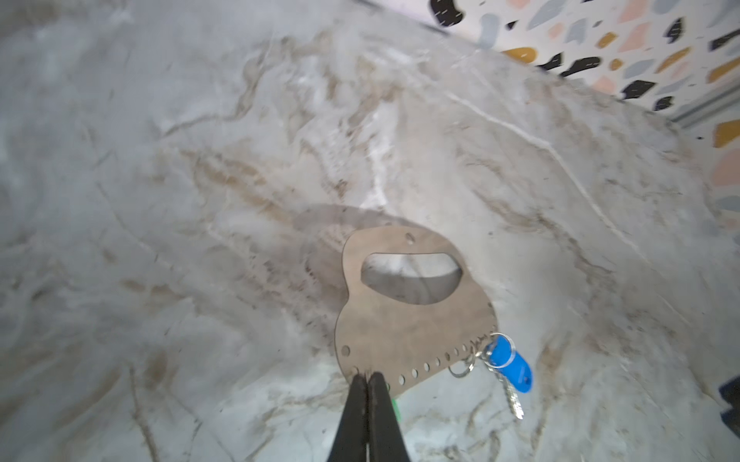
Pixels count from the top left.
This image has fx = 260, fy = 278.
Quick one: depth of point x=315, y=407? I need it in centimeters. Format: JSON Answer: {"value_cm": 14.4}
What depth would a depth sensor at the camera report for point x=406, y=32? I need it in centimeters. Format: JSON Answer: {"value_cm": 26.7}
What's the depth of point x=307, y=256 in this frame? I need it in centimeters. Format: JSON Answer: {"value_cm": 16.5}
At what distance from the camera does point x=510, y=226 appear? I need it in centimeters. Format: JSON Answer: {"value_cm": 24.1}
